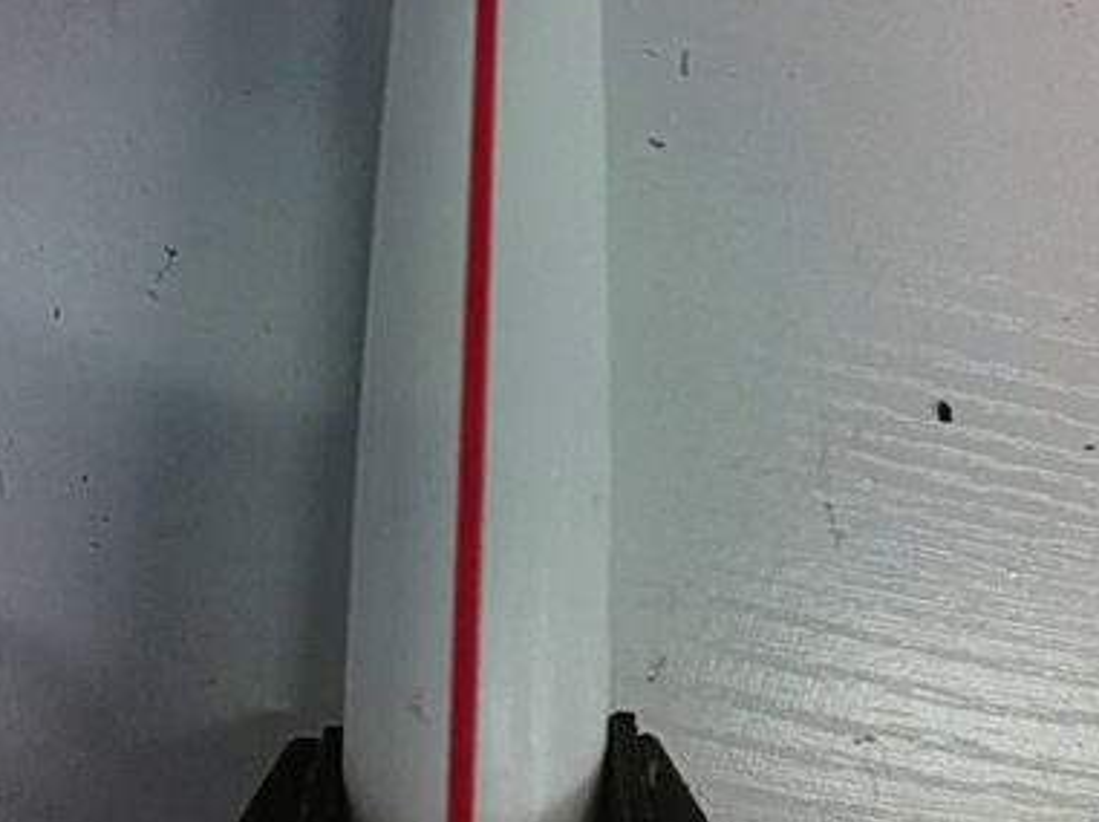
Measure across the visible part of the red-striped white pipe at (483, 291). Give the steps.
Actual span ≈ 2.6 cm
Opposite edges: (371, 289), (604, 294)
Span in the image = √((604 − 371)² + (294 − 289)²) = 233 px
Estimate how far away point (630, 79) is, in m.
0.129
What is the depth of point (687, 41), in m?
0.130
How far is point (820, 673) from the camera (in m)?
0.098
